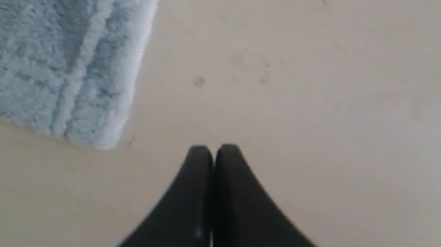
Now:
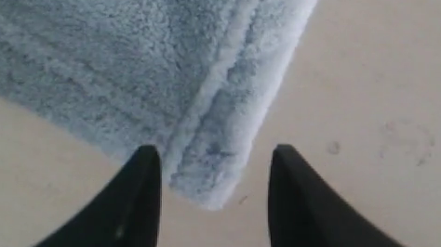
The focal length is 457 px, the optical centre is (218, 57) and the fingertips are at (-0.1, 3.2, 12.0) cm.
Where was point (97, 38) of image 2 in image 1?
out of view
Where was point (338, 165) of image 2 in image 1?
[204, 94]
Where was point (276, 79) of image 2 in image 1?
[147, 23]
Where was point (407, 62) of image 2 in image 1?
[241, 4]
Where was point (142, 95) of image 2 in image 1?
[29, 54]
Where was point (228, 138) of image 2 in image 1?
[114, 80]
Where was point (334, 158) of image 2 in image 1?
[200, 89]
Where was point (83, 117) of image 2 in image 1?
out of view
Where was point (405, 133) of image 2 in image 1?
[248, 60]
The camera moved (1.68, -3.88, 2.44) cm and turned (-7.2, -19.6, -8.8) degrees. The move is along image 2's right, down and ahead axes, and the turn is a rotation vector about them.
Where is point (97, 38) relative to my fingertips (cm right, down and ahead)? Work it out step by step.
Same point in image 1: out of view, so can't triangulate
Depth by eye ≈ 13.8 cm
Right of the camera = (x − centre x) × depth / focal length = (97 − 218) × 13.8 / 457 = -3.7 cm
Down from the camera = (y − centre y) × depth / focal length = (38 − 57) × 13.8 / 457 = -0.6 cm
From the fingertips = (right, down, depth) − fingertips = (-3.7, -0.6, 13.8) − (-0.1, 3.2, 12.0) = (-3.6, -3.8, 1.8) cm
Between the fingers? no
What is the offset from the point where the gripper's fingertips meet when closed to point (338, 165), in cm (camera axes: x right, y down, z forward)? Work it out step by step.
Same point in image 1: (204, 94)
Lens distortion: small
Corrected for the turn = (204, 94) rotated by (7.2, 19.6, 8.8) degrees = (363, 46)
Shift in y = 46 − 165 = -119 px
Pixels from centre = 46 − 57 = -11 px
Depth = (focal length × move down − pixels from centre × move ahead) / shift = (457 × (-3.88) − (-11) × 2.44) / (-119) = (-1773.16 − (-26.84)) / (-119) = -1746.32 / (-119) = 14.7 cm
Right of the camera = (x − centre x) × depth / focal length = (338 − 218) × 14.7 / 457 = 3.9 cm
Down from the camera = (y − centre y) × depth / focal length = (165 − 57) × 14.7 / 457 = 3.5 cm
From the fingertips = (right, down, depth) − fingertips = (3.9, 3.5, 14.7) − (-0.1, 3.2, 12.0) = (4.0, 0.3, 2.7) cm
Between the fingers? no
